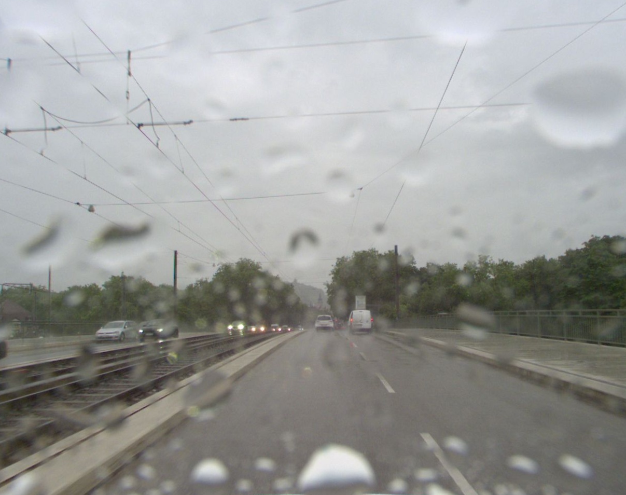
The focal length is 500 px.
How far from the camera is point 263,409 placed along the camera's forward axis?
7.49 metres

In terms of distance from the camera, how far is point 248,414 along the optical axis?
23.3 ft

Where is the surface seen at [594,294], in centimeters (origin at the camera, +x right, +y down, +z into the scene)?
(3259, 559, 5756)

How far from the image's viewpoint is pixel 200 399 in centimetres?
786

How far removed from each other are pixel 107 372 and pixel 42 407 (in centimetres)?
455

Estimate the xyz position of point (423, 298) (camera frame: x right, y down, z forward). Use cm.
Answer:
(1759, 810, 7902)

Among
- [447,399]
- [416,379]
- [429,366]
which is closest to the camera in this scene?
[447,399]

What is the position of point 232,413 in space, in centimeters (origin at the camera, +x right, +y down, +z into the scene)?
(-120, 243, 724)

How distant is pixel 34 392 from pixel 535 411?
885 cm

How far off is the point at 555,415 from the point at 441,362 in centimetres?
737

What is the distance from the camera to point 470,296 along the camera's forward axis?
74.3 metres

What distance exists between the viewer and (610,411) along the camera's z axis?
290 inches

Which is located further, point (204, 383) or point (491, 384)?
point (491, 384)

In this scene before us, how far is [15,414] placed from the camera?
7462 millimetres

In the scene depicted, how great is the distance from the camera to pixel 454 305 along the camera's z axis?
74454 mm

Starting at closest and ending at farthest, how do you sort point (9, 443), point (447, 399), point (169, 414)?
point (9, 443), point (169, 414), point (447, 399)

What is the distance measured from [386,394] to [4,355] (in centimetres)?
1352

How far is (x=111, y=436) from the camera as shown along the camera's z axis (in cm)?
541

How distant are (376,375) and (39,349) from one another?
2331 centimetres

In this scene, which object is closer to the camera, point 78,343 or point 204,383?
point 204,383

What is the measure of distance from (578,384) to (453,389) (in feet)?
7.14

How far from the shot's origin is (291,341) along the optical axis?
2652cm

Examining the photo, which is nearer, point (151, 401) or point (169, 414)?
point (169, 414)
